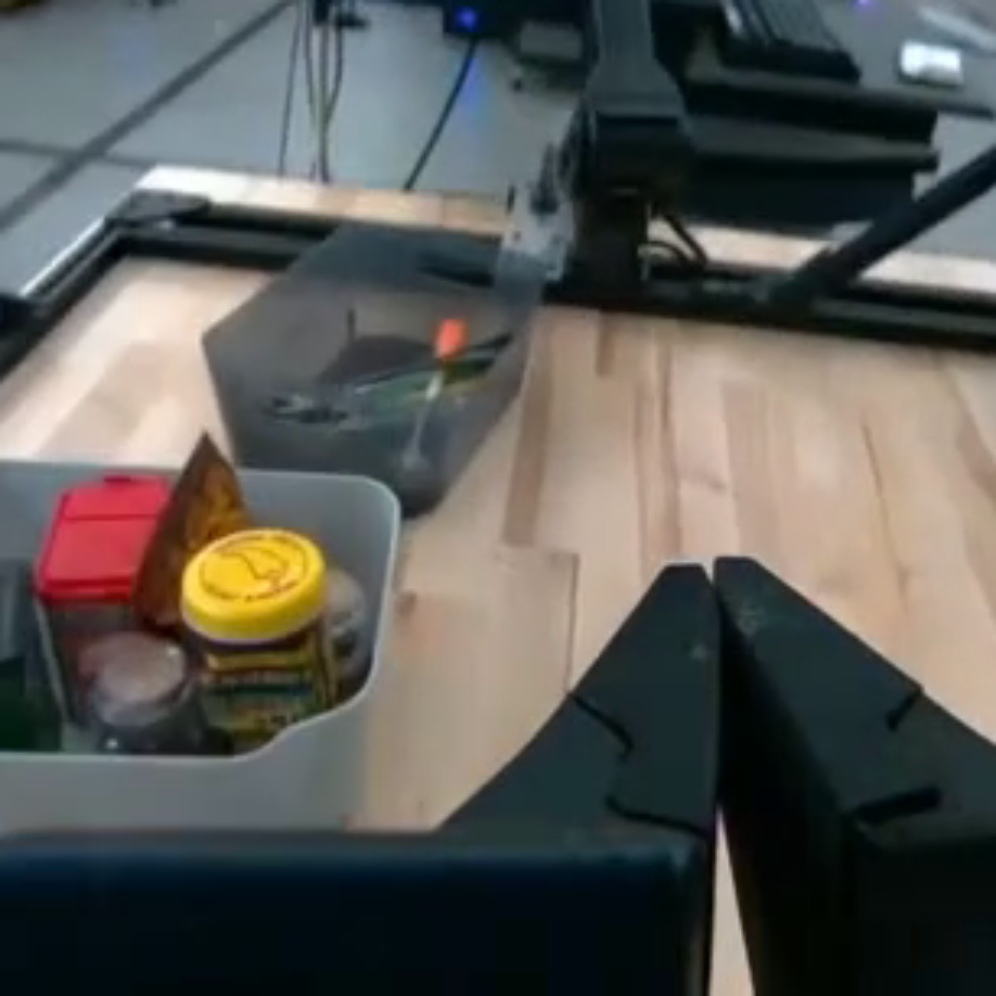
how wide the black seasoning can at pixel (138, 698) is (cm)? Digits only.
Answer:
3.8
Distance, the red box at pixel (112, 509) to the black seasoning can at pixel (138, 698) (cm)? Digits only.
Answer:
8.6
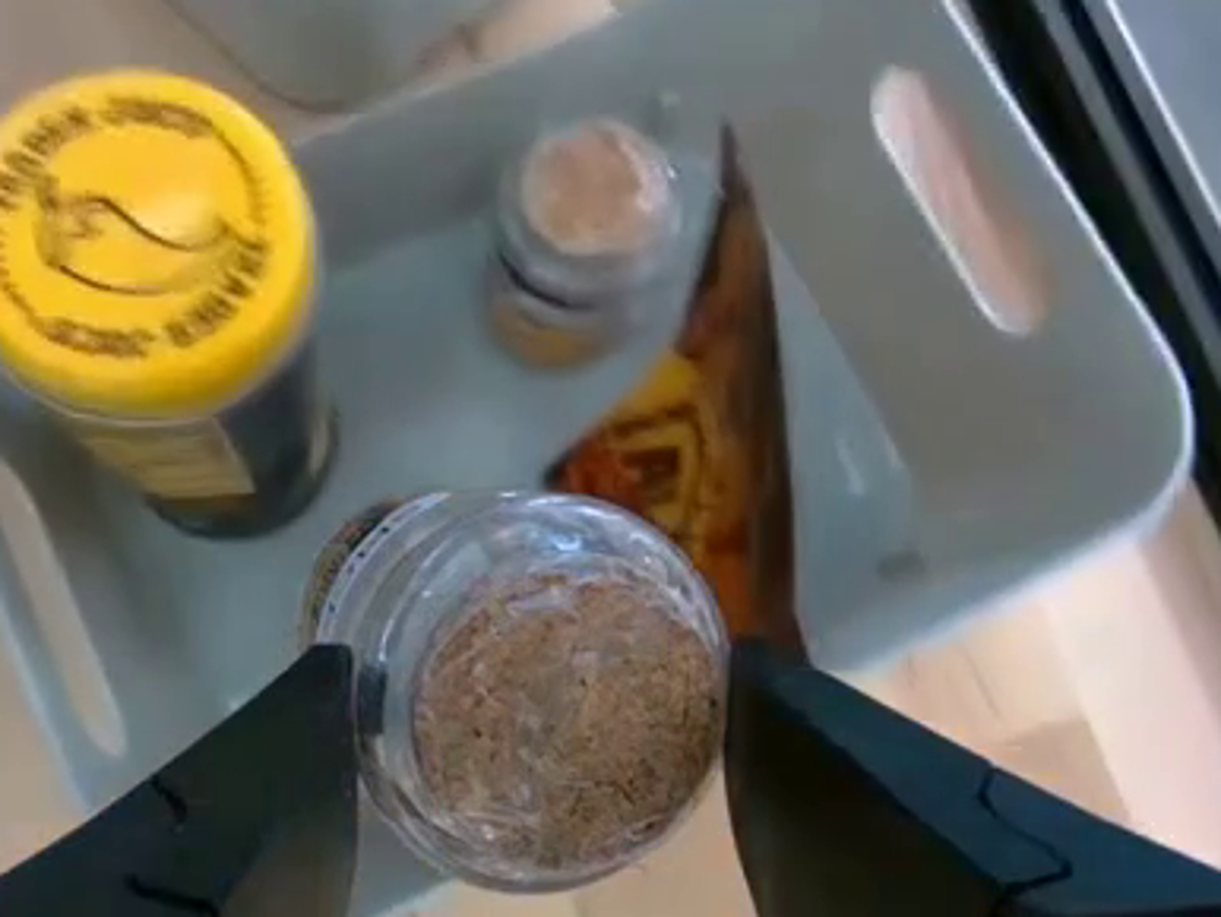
how wide the jar at pixel (586, 216) is (cm)? Digits only.
Answer:
3.4
Distance, the jar at pixel (586, 216) to the yellow printed lid at pixel (131, 232) (cm)? Digits only.
Answer:
9.4
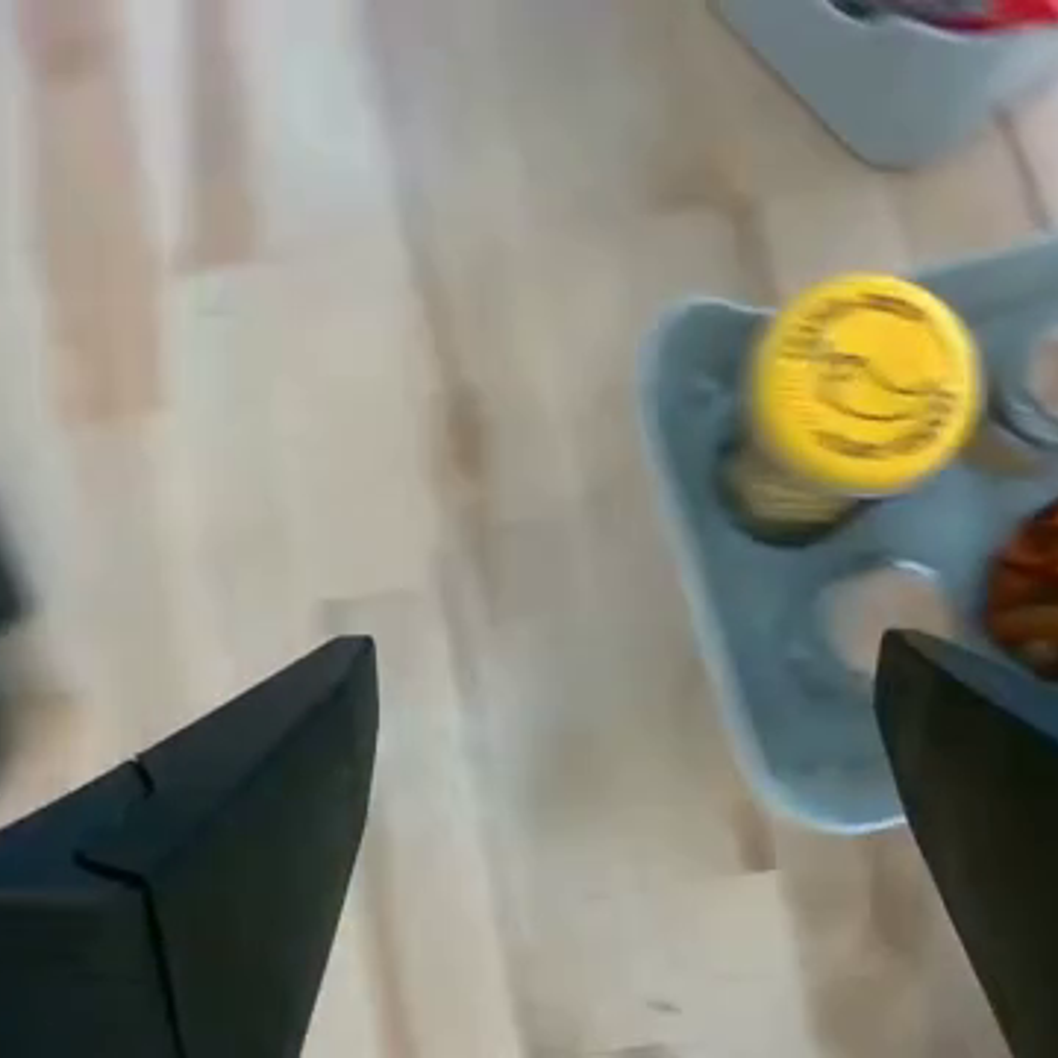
how wide the yellow printed lid is (cm)? Digits only.
Answer:
4.9
Distance, the yellow printed lid at pixel (868, 371) to the grey bin at pixel (900, 83) (cm)? Digits only.
Answer:
12.5
